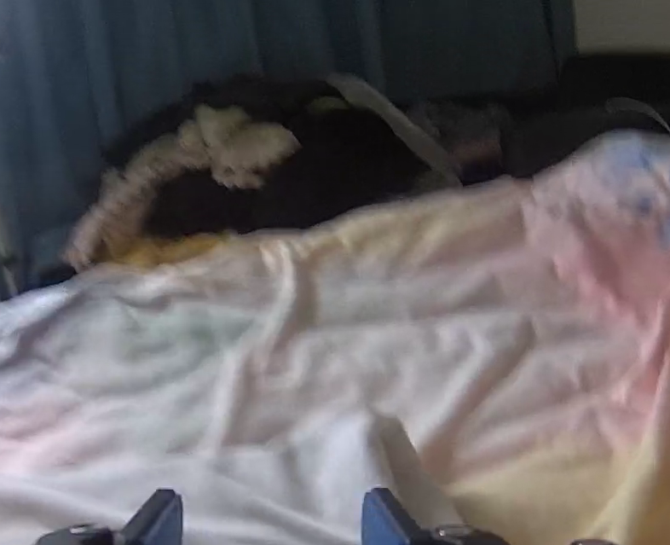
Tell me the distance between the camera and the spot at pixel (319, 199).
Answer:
approx. 44.9 in
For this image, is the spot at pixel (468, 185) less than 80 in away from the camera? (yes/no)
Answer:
yes
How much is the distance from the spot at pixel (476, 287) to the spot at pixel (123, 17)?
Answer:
approx. 50.9 in
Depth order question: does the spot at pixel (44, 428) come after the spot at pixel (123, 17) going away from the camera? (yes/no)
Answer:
no
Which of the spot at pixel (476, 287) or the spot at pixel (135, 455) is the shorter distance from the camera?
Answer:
the spot at pixel (135, 455)
